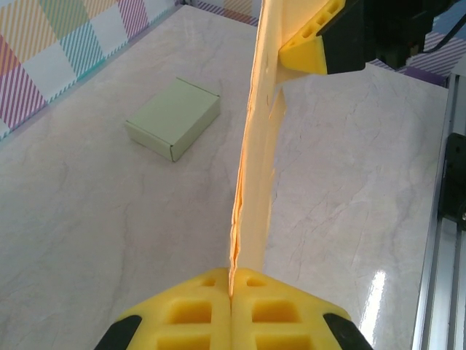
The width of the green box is 15cm.
